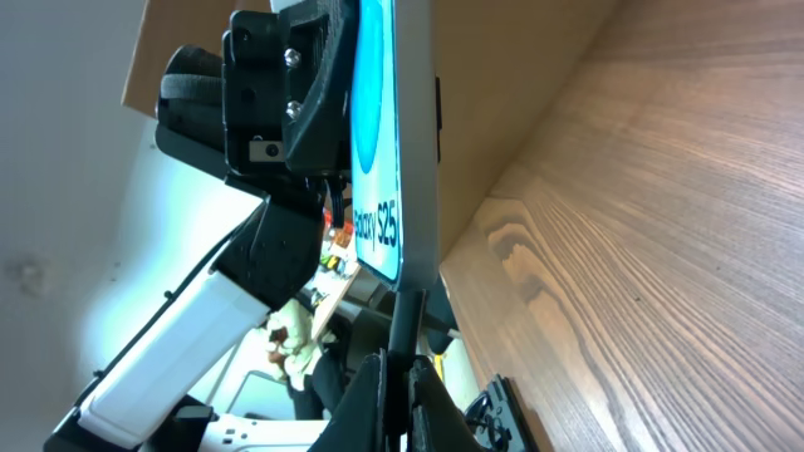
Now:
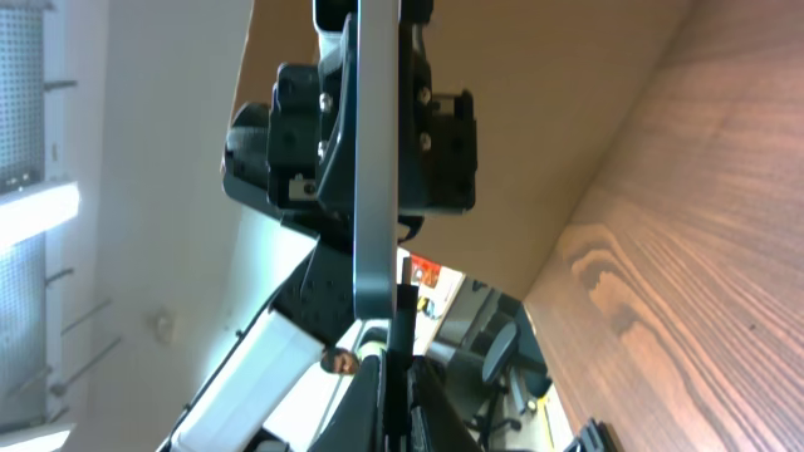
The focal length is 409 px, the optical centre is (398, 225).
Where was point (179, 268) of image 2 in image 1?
[53, 211]
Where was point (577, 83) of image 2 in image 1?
[510, 63]
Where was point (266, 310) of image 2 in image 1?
[206, 270]
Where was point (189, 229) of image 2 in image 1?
[67, 167]
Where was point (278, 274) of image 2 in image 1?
[178, 225]
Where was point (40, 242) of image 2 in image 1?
out of view
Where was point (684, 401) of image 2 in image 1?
[577, 359]
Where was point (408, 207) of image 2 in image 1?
moved
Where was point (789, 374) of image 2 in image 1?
[660, 338]
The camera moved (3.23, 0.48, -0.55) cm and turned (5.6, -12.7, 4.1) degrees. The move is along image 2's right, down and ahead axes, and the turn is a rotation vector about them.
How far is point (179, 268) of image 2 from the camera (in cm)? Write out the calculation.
Same point in image 1: (53, 211)
Lens distortion: small
Corrected for the turn = (53, 211) rotated by (-5.6, 12.7, -4.1) degrees = (186, 269)
Disparity in x = 186 - 179 = 7 px, too small to triangulate
Depth ≈ 245.0 cm
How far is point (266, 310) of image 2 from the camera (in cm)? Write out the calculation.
Same point in image 1: (206, 270)
Lens distortion: small
Corrected for the turn = (206, 270) rotated by (-5.6, 12.7, -4.1) degrees = (310, 316)
Disparity in x = 310 - 266 = 44 px
Pixels from centre = 310 - 398 = -88 px
Depth = (focal length × move right - pixels from centre × move ahead) / disparity = (409 × 3.23 - (-88) × (-0.55)) / 44 = (1321.07 - 48.4) / 44 = 1272.67 / 44 = 28.9 cm
